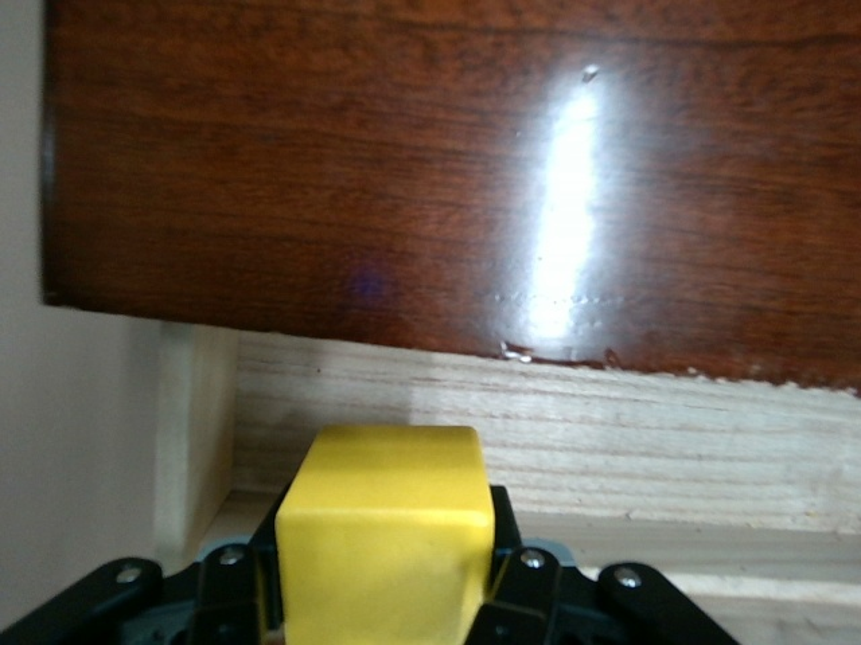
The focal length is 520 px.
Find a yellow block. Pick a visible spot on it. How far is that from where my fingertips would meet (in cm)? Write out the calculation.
Where the fingertips would meet: at (399, 513), depth ≈ 16.4 cm
Yellow block: at (384, 523), depth ≈ 11.7 cm
Forward = object depth − fingertip depth = 11.7 − 16.4 = -4.7 cm
Right of the fingertips ≈ 0.0 cm
Down from the fingertips ≈ -1.5 cm
Straight-line distance = √(forward² + right² + down²) = √((-4.7)² + 0.0² + (-1.5)²) = 4.9 cm
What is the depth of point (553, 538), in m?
0.208
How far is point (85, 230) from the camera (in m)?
0.115
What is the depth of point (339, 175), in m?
0.117
